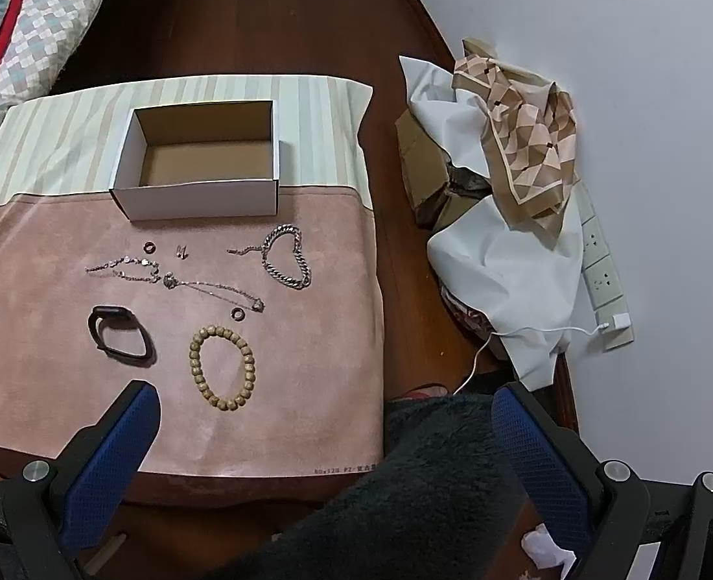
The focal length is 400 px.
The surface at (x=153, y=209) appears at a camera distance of 401mm.
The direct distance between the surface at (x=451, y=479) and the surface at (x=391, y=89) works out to 1195mm.
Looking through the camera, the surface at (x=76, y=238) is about 389mm away.
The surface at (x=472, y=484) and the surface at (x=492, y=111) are 863mm apart.
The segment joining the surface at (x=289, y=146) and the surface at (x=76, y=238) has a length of 294mm.
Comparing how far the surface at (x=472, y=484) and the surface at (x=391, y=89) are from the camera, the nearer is the surface at (x=472, y=484).
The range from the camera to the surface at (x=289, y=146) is 484mm.
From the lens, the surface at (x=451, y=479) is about 298mm away.
